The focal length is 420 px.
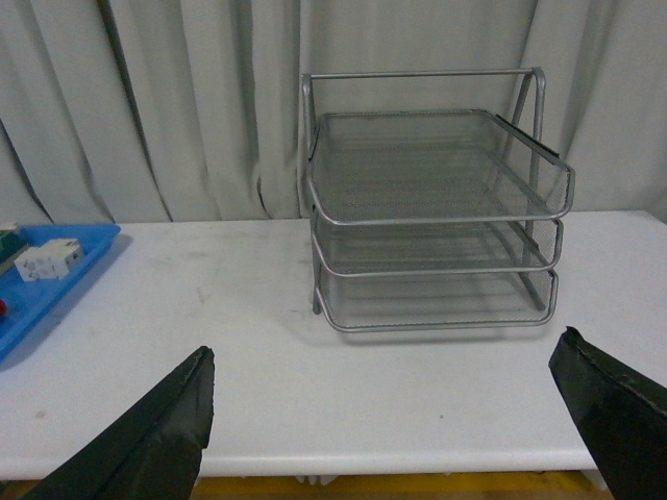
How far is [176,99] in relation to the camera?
24.82 inches

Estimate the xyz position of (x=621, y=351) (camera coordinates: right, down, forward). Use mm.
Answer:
(321, 108, 459)

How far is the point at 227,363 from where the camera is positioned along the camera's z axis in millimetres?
462

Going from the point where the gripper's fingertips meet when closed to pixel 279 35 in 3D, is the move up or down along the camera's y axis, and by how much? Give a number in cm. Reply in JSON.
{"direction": "up", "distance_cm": 32.2}

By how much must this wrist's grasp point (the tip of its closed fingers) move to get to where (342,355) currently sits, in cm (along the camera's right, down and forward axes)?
(0.1, 9.1, 36.7)

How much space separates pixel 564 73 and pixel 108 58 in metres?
0.664

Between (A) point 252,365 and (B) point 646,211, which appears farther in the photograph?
(B) point 646,211

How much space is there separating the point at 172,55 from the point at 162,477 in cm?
65.3

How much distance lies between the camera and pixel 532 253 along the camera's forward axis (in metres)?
0.487

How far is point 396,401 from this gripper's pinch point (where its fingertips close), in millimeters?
339

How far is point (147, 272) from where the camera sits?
24.43 inches

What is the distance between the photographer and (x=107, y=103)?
24.58 inches

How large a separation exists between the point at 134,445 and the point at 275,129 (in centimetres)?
61.5

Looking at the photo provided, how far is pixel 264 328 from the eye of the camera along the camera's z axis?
50.8cm

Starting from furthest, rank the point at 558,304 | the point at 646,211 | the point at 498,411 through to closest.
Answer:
the point at 646,211
the point at 558,304
the point at 498,411

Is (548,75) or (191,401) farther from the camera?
(548,75)

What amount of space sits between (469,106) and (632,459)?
651 millimetres

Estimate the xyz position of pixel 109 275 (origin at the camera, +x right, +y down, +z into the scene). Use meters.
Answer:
(-0.334, 0.030, 0.615)

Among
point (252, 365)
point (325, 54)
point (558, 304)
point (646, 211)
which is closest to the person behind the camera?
point (252, 365)

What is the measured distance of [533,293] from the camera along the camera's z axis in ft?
1.725

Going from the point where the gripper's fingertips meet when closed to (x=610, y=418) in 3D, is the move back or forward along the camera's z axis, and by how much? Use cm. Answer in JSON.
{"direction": "back", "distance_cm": 1.8}

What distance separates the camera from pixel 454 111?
0.648 meters

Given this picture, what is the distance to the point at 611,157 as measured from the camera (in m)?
0.680

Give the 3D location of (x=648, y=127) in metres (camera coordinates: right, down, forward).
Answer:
(0.497, -0.202, 0.650)

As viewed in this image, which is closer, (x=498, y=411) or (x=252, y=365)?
(x=498, y=411)

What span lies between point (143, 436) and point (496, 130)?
27.83 inches

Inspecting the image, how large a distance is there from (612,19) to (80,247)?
2.729 feet
